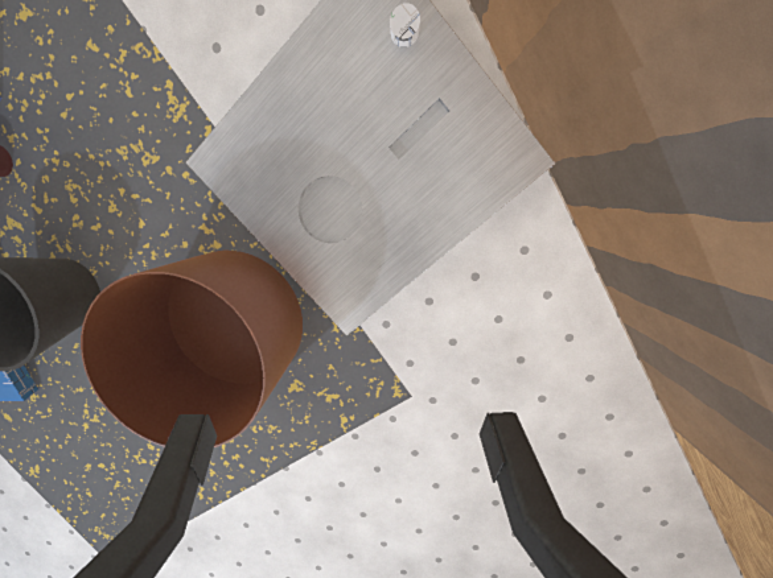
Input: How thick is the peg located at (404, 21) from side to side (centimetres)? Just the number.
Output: 1.8
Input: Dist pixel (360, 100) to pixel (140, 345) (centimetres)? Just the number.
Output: 25.1
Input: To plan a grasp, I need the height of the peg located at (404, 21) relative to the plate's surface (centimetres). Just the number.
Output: 1.6
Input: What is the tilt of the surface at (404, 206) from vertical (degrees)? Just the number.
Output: 90
